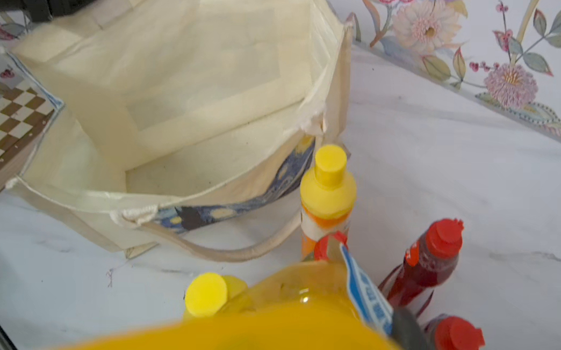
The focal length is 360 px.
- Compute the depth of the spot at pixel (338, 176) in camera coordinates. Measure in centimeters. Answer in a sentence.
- Along the camera's viewing axis, the spot at pixel (338, 176) is 30.8 centimeters out.
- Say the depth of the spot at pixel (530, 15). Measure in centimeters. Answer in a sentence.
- In camera coordinates, the spot at pixel (530, 15) has a depth of 52.7 centimeters.
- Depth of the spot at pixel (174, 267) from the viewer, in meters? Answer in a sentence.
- From the lens, the spot at pixel (174, 267) is about 0.524 meters away.
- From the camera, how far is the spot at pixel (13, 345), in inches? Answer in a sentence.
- The spot at pixel (13, 345) appears at a camera distance of 19.4 inches.
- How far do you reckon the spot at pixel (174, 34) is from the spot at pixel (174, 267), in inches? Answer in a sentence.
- The vector from the spot at pixel (174, 34) to the spot at pixel (174, 267) has a length of 11.3 inches.
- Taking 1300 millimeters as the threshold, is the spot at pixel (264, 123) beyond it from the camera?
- no
